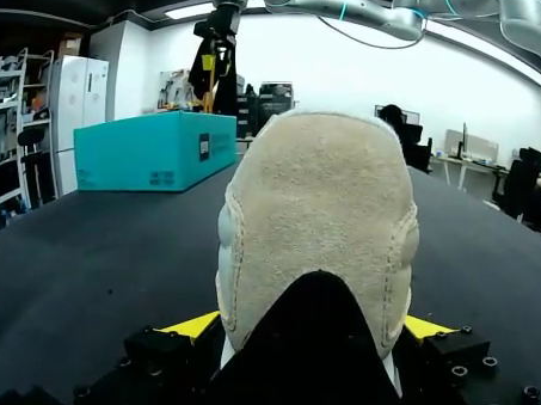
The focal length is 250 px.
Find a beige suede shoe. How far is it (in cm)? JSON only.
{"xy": [318, 227], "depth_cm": 6.9}
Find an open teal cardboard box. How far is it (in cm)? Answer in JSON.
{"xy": [155, 151], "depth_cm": 36.5}
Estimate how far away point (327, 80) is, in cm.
275.7
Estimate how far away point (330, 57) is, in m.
2.653
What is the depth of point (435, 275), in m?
0.207
